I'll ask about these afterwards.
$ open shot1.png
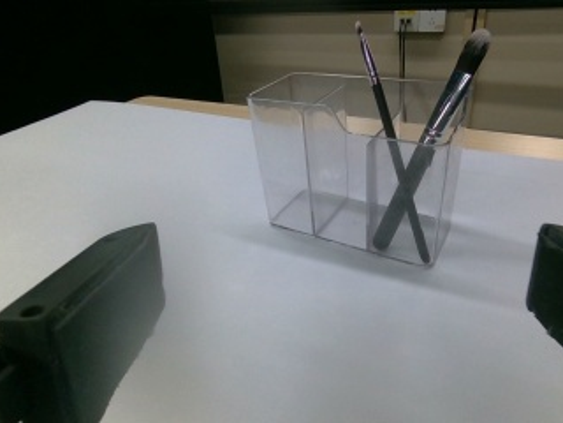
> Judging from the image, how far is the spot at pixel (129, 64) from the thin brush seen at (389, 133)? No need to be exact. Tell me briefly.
approx 127 centimeters
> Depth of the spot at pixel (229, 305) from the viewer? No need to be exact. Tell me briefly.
About 23 centimeters from the camera.
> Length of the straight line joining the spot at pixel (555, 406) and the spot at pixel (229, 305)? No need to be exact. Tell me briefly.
Straight line: 17 centimeters.
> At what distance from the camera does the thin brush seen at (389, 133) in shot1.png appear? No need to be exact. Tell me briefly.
Somewhere near 22 centimeters.
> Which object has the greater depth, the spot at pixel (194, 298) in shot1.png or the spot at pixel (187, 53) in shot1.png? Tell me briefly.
The spot at pixel (187, 53) in shot1.png, by depth.
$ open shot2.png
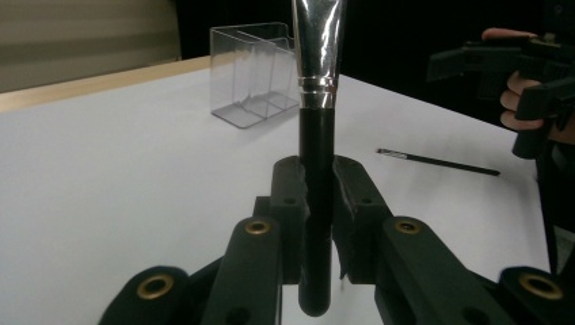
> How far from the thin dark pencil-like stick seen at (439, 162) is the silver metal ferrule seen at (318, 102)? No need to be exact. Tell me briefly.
32 centimeters
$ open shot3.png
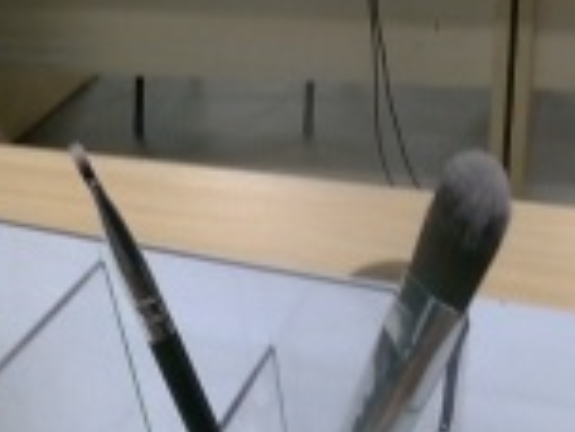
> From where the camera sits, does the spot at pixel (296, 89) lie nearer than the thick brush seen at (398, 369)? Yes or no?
No.
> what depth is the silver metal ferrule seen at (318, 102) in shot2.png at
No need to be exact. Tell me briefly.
About 8 centimeters from the camera.
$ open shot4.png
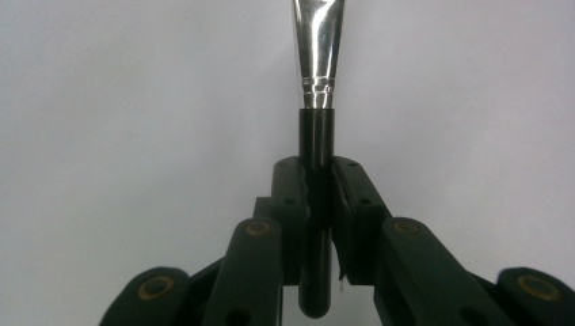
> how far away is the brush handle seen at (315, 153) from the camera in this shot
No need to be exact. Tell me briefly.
8 centimeters from the camera.
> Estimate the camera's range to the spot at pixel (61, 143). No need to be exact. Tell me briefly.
That's 13 centimeters.
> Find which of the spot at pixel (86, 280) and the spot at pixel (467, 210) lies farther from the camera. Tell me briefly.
That would be the spot at pixel (467, 210).
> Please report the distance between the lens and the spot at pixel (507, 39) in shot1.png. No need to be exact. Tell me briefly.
About 119 centimeters from the camera.
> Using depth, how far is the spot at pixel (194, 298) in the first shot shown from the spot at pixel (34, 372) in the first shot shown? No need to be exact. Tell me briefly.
I'd say 19 centimeters.
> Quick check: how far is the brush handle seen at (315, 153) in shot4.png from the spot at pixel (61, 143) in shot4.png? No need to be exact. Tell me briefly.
Looks like 12 centimeters.
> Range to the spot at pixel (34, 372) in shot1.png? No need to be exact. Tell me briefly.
Estimated at 6 centimeters.
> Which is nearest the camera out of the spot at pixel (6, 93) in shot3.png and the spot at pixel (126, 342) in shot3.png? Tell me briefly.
The spot at pixel (126, 342) in shot3.png is nearer.
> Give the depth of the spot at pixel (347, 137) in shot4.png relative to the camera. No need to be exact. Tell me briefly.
14 centimeters.
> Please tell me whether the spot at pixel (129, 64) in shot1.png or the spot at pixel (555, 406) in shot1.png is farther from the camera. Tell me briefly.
Farther: the spot at pixel (129, 64) in shot1.png
